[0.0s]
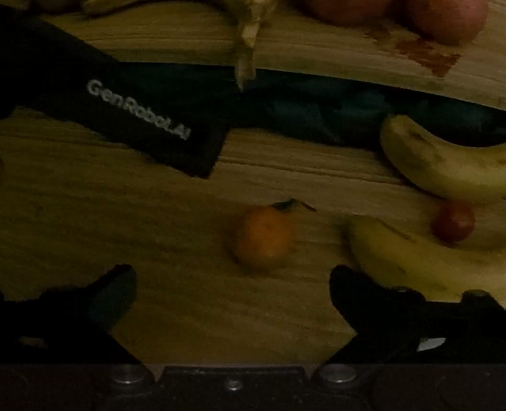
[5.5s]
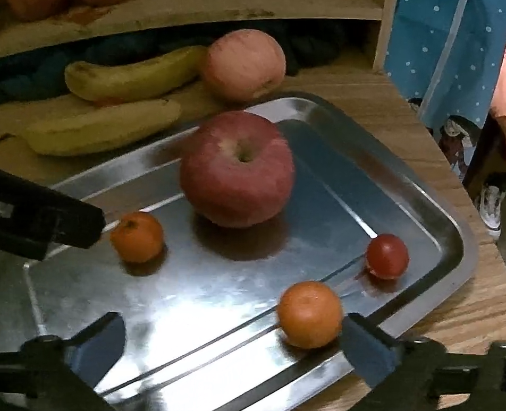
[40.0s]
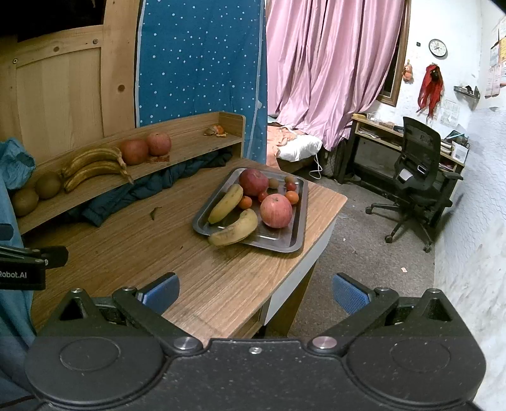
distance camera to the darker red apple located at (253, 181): 520 millimetres.
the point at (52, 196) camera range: 344 millimetres.
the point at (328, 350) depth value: 52 millimetres.
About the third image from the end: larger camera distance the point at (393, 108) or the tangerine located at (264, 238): The point at (393, 108).
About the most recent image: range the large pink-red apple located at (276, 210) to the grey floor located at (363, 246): 1381 millimetres.
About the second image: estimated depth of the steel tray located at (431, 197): 240 millimetres.
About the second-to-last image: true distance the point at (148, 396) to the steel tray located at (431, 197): 205 millimetres.
